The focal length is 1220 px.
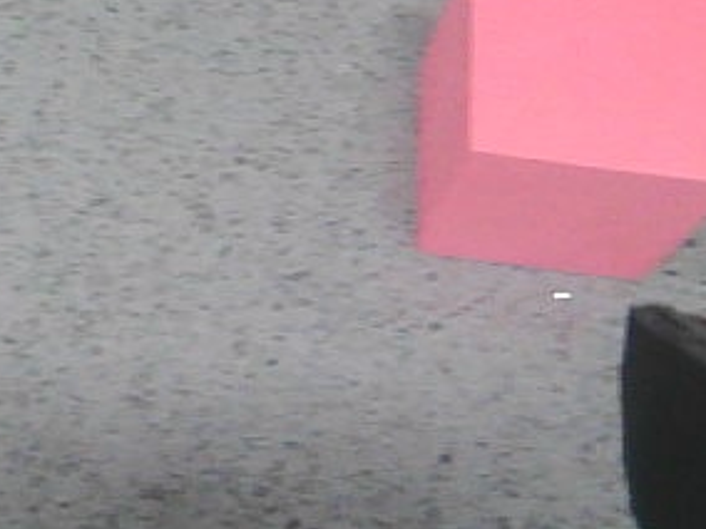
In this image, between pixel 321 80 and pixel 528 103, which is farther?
pixel 321 80

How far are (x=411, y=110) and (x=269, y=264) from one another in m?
0.063

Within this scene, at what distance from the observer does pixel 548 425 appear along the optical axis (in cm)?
32.0

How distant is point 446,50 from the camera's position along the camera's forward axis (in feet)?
1.047

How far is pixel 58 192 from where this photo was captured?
0.321 metres

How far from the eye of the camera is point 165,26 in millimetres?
346

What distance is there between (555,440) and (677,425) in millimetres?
219

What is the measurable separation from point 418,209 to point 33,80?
4.45 inches

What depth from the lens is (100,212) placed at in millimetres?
321

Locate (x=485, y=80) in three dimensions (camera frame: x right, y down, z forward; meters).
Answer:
(0.031, -0.042, 0.284)

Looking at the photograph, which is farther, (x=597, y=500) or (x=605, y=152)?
(x=597, y=500)

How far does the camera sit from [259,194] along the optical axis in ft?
1.083

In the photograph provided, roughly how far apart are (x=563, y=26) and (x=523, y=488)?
112mm

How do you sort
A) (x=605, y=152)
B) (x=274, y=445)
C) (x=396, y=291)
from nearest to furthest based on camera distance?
(x=605, y=152)
(x=274, y=445)
(x=396, y=291)

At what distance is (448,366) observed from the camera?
12.64 inches

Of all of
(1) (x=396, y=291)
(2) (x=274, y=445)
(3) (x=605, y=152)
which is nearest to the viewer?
(3) (x=605, y=152)

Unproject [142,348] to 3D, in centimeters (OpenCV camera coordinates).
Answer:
(-5.3, 2.2, 30.9)

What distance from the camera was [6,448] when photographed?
11.58 inches

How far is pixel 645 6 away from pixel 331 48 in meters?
0.092

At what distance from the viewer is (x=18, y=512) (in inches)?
11.39

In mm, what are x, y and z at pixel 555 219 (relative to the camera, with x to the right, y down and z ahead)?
(49, -11, 306)
